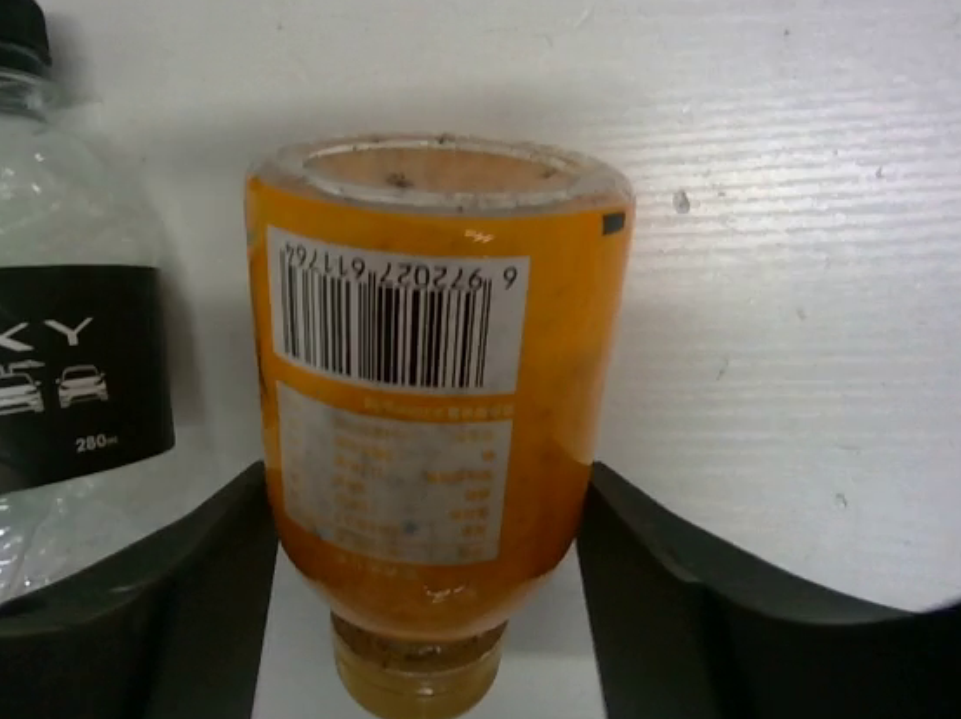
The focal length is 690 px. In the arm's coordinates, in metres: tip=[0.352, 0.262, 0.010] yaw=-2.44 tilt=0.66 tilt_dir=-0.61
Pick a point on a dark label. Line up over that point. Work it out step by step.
Dark label: pixel (0, 348)
Where the gripper would land: (426, 478)
Gap right in the picture ~ -0.074 m
Gap up in the picture ~ 0.033 m
Picture right, in the arm's axes = (cos(yaw), sin(yaw)) = (cos(-2.44), sin(-2.44)) = (-0.764, -0.645)
Picture up, in the arm's axes = (-sin(yaw), cos(yaw)) = (0.645, -0.764)
Move = gap right * picture right + gap up * picture up = -0.074 * (-0.764, -0.645) + 0.033 * (0.645, -0.764) = (0.078, 0.023) m
New position = tip + move = (0.352, 0.262) + (0.078, 0.023) = (0.430, 0.285) m
Distance to move = sqrt(0.078**2 + 0.023**2) = 0.081 m
Already lined up (within 0.02 m)? 0.081 >= 0.02, so no
